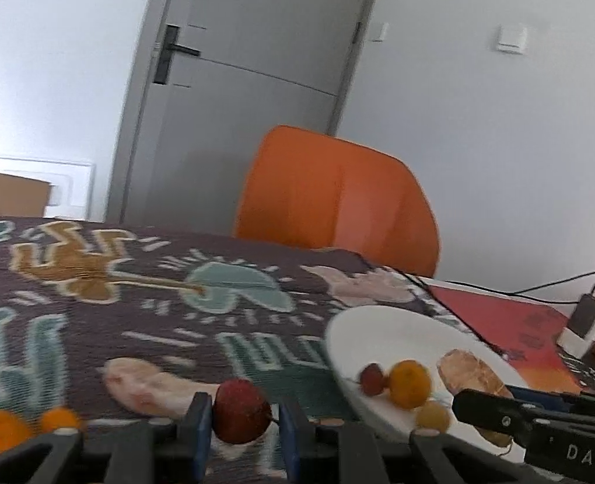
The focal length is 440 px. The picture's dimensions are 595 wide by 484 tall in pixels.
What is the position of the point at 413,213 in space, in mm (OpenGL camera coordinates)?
(258, 67, -939)

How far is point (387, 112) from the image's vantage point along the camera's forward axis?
5.127ft

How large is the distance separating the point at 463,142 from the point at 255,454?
3.920 feet

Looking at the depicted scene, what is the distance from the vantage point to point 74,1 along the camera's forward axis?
126.2cm

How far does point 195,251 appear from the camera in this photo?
0.490m

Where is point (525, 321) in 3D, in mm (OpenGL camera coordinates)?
(403, -125, -676)

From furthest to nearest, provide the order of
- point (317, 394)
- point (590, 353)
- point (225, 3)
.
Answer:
point (225, 3)
point (590, 353)
point (317, 394)

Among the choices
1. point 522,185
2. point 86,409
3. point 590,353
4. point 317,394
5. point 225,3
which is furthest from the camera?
point 225,3

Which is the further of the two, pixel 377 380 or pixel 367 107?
pixel 367 107

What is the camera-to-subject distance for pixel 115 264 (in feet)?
1.283

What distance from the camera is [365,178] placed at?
3.059 feet

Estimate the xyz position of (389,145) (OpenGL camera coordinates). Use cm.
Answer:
(33.7, 35.7, -153.9)

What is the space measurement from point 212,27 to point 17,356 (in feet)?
5.132

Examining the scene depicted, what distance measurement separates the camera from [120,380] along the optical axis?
9.21 inches

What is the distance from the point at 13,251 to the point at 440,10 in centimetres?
149.8

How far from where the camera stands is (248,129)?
1722 millimetres

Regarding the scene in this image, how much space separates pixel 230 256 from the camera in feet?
1.672

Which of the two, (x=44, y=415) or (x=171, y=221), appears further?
(x=171, y=221)

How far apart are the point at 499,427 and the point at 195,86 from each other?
163.1 centimetres

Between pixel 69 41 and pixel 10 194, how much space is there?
2.018 feet

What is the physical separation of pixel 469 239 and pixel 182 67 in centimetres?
117.4

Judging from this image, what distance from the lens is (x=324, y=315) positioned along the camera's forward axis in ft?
1.413

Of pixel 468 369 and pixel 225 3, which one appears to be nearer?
pixel 468 369
